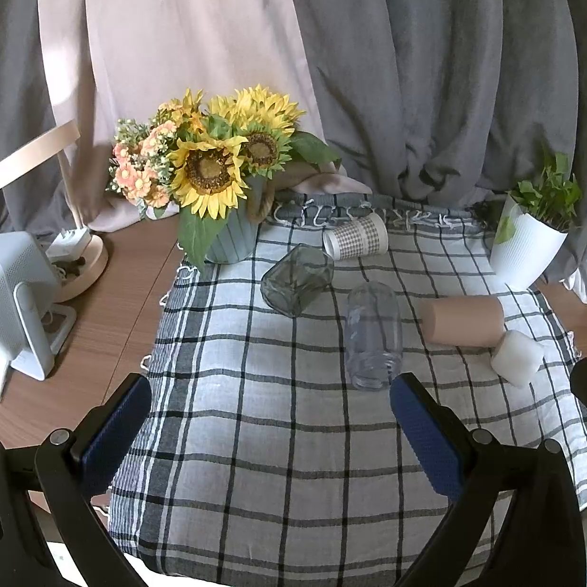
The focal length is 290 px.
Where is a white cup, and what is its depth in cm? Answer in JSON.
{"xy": [517, 357], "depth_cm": 27.0}
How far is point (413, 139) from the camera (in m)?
0.441
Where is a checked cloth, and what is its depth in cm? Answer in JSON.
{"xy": [274, 444], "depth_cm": 28.4}
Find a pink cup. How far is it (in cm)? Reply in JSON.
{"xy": [461, 320], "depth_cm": 31.6}
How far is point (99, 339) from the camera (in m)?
0.395
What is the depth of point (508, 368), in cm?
27.9
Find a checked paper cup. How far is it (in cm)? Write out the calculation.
Position in the image: (355, 237)
Endpoints: (351, 219), (359, 256)
Size in the image = sqrt((359 - 351)^2 + (256 - 219)^2) = 38 px
True size ≈ 6.2 cm
Distance from the camera = focal length * true size / size in the image = 290 * 6.2 / 38 = 47.3 cm
